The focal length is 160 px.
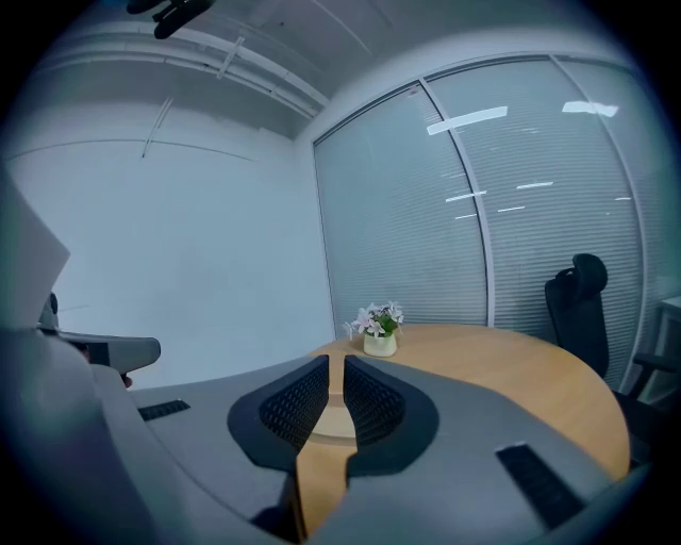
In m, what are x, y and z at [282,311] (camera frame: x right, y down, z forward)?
(-0.437, 0.284, 1.158)

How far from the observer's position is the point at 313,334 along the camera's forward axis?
1.31m

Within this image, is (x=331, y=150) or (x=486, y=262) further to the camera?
(x=331, y=150)

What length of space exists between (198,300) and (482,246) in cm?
158.0

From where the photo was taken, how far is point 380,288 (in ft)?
3.37

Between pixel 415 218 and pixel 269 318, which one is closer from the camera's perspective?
pixel 415 218

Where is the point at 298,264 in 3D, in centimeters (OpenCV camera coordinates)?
(-35.1, -7.7, 131.5)

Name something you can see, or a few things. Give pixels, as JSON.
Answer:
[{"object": "container", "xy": [332, 420]}]

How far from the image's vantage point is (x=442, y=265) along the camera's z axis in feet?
2.60

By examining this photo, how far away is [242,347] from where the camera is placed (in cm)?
91.3

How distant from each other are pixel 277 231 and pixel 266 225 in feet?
0.32

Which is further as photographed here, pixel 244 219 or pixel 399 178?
pixel 244 219

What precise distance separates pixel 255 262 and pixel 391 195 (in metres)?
1.01

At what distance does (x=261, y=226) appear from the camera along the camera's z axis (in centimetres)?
110.7

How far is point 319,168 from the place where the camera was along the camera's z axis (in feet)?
4.14

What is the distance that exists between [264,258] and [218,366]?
0.79 m

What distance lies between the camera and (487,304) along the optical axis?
643 millimetres

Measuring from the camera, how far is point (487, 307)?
0.64 m
